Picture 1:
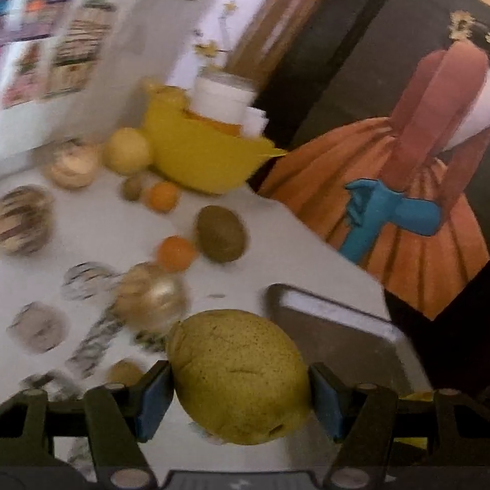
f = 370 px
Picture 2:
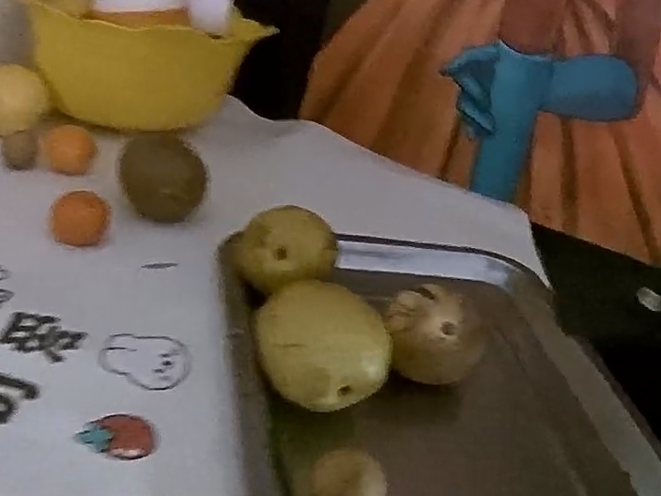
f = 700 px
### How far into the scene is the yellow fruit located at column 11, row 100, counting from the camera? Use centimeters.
About 45.0 cm

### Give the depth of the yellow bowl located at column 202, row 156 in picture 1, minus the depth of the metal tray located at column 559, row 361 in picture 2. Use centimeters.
6.1 cm

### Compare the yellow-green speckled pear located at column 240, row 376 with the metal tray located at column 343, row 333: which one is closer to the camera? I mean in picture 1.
The yellow-green speckled pear

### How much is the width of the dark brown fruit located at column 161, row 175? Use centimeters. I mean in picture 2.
About 5.4 cm

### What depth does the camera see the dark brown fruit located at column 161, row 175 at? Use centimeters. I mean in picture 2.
About 39.7 cm

